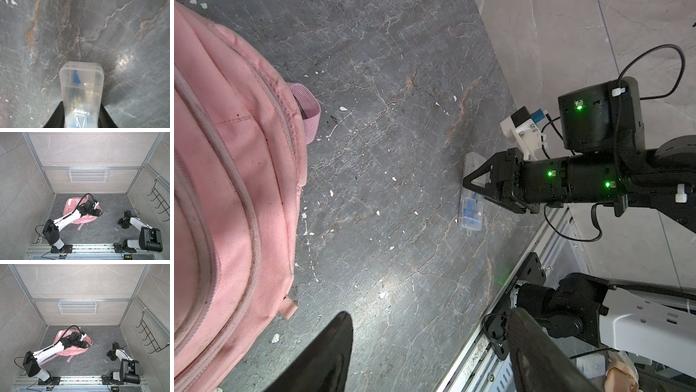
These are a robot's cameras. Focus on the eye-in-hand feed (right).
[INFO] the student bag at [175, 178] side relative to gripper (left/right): Left
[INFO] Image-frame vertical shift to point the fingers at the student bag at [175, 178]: Up
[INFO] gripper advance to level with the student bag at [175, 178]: 5.4 centimeters
